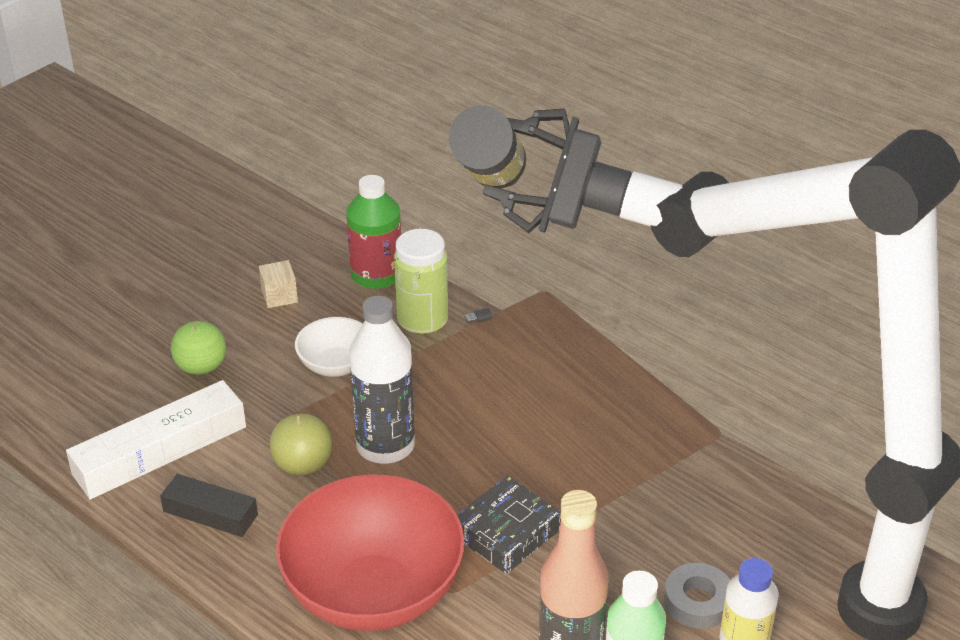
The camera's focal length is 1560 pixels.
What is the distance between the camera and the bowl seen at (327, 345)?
The bowl seen at (327, 345) is at a depth of 1.81 metres.
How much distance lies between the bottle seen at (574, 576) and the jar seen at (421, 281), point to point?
The bottle seen at (574, 576) and the jar seen at (421, 281) sit about 0.52 metres from each other.
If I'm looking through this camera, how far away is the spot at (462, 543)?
The spot at (462, 543) has a depth from the camera of 1.50 metres.
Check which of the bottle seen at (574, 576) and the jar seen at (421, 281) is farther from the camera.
From the camera's viewpoint, the farther of the bottle seen at (574, 576) and the jar seen at (421, 281) is the jar.
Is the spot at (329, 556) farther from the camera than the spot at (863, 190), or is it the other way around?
Between the spot at (863, 190) and the spot at (329, 556), the one that lies farther from the camera is the spot at (329, 556).
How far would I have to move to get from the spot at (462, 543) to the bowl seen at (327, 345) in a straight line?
The direct distance between the spot at (462, 543) and the bowl seen at (327, 345) works out to 0.39 metres.
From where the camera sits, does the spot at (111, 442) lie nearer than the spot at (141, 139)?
yes
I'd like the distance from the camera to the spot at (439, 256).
In this image, the depth of the spot at (439, 256) is roughly 1.77 metres.
